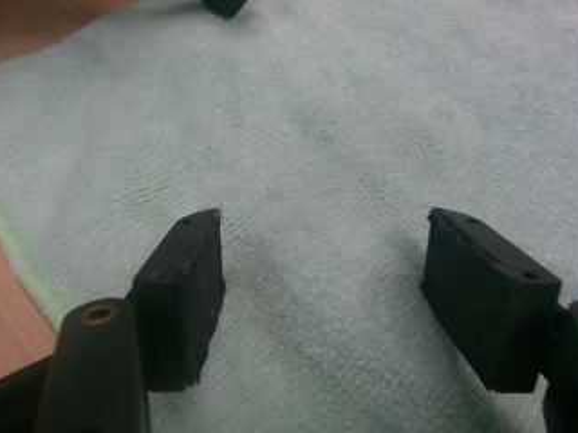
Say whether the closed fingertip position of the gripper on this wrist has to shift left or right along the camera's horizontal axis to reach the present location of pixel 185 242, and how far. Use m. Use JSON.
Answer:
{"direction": "left", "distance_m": 0.030}

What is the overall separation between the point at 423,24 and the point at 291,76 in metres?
0.065

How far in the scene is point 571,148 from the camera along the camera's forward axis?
11.9 centimetres

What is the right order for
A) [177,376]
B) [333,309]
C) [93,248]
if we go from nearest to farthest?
1. [177,376]
2. [333,309]
3. [93,248]

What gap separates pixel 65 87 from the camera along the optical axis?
152 millimetres

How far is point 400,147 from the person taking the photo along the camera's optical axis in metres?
0.133

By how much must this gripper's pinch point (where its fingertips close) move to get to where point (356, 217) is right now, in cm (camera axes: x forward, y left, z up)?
(0.5, -1.1, 0.6)

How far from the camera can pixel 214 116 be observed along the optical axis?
0.142m

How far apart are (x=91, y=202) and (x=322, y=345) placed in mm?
85

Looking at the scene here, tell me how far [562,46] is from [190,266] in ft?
0.576

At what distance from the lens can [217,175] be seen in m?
0.129

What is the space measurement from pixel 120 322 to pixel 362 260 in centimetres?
5.8

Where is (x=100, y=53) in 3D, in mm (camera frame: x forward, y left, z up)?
(162, 78, 68)

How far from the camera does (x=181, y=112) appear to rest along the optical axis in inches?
5.65

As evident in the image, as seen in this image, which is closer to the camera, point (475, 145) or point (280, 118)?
point (475, 145)

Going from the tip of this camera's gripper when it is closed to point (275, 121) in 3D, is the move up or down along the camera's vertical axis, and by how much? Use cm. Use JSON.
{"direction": "up", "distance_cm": 4.0}

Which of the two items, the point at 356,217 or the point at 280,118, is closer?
the point at 356,217

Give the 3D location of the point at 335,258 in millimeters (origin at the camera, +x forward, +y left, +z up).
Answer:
(98, -11, -11)

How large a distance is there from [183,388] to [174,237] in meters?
0.029

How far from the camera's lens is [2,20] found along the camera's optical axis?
0.177 m

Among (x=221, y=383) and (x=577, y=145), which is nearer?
(x=221, y=383)

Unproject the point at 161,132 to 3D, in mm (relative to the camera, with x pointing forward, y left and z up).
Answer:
(139, 45, 30)

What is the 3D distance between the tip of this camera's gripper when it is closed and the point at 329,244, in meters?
0.013

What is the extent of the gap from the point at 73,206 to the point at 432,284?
0.108m

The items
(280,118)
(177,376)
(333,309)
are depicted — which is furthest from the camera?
(280,118)

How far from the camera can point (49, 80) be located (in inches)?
6.07

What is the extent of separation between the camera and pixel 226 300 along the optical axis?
92 mm
